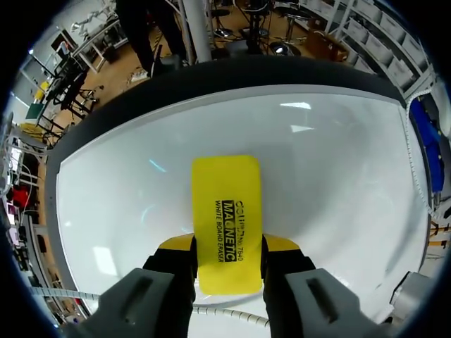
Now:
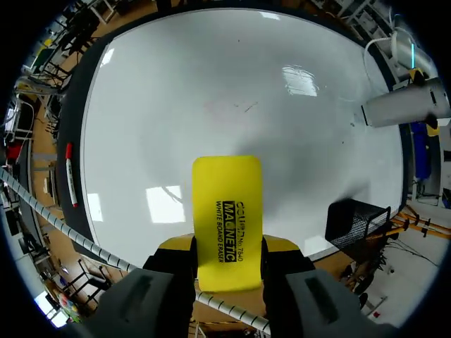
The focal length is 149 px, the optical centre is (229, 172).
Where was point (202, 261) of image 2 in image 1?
moved
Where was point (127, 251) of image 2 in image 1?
out of view
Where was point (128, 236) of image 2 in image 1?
out of view
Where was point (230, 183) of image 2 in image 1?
moved
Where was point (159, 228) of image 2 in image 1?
out of view
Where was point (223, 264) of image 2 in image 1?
moved
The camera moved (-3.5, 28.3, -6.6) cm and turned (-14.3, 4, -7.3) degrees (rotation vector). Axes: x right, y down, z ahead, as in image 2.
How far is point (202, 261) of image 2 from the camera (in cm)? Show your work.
Match in image 1: it moved, so can't triangulate
Depth ≈ 8.6 cm
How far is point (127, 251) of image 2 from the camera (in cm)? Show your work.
Match in image 1: out of view, so can't triangulate
Depth ≈ 20.4 cm
